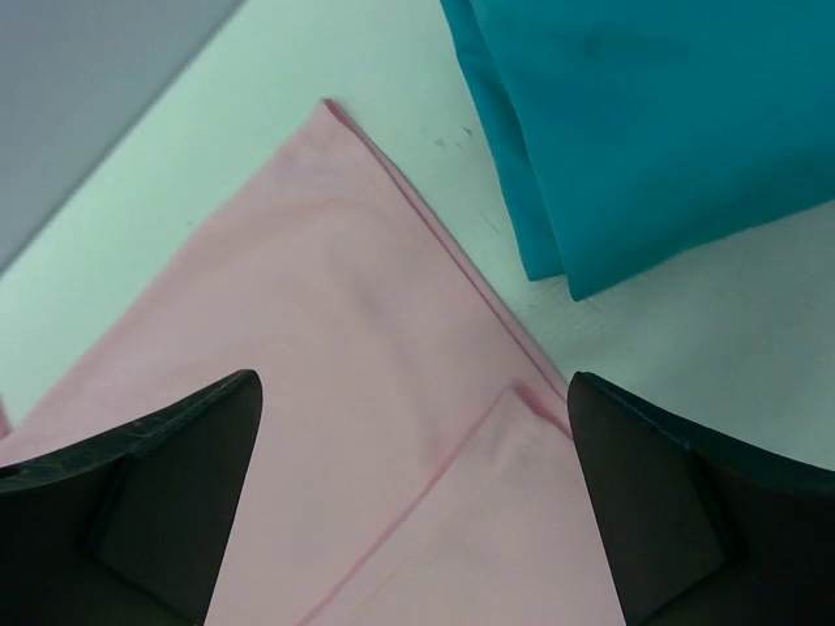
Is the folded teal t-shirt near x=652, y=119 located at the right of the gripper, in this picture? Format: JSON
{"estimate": true}
